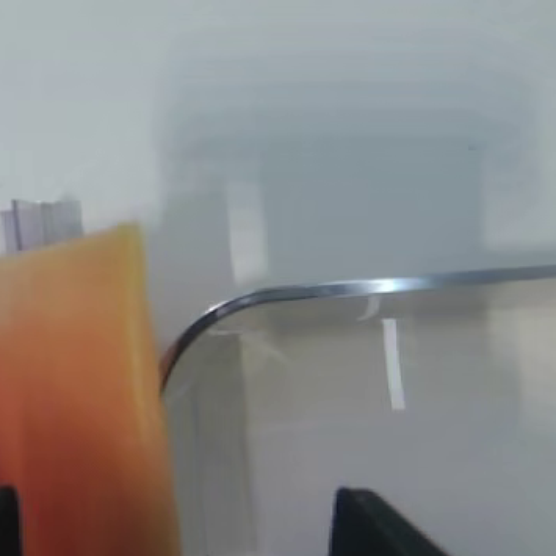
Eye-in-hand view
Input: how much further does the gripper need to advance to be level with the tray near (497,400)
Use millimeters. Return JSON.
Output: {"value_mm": 65}
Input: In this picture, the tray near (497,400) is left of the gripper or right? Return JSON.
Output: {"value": "right"}
